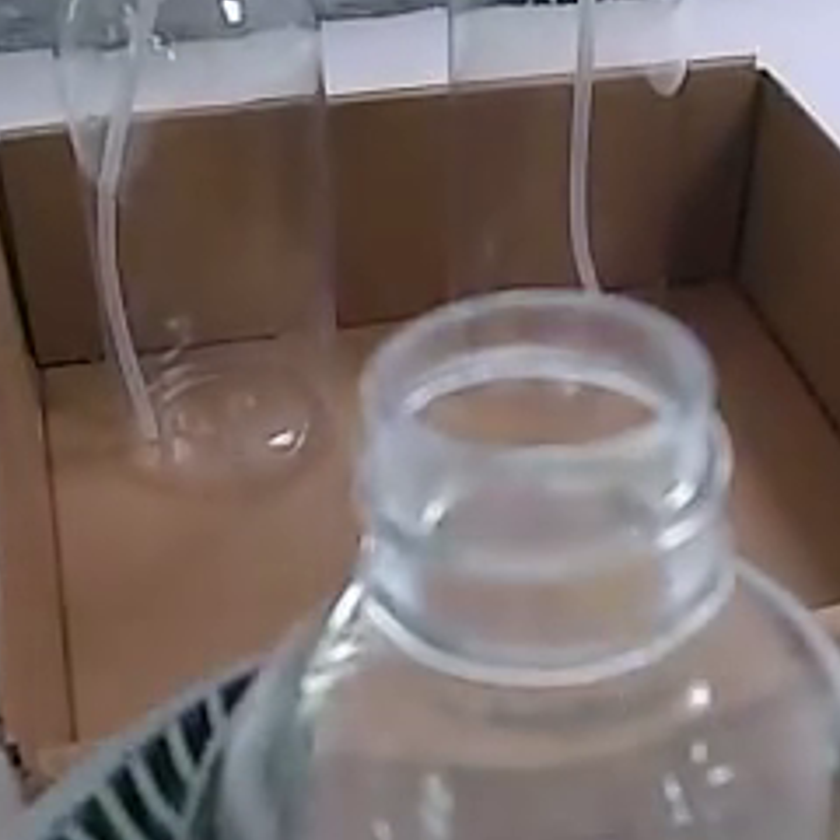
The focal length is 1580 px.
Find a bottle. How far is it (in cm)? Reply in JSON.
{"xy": [183, 15], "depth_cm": 24.1}
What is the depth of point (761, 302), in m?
0.332
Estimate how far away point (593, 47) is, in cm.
26.7
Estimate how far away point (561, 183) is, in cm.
28.4
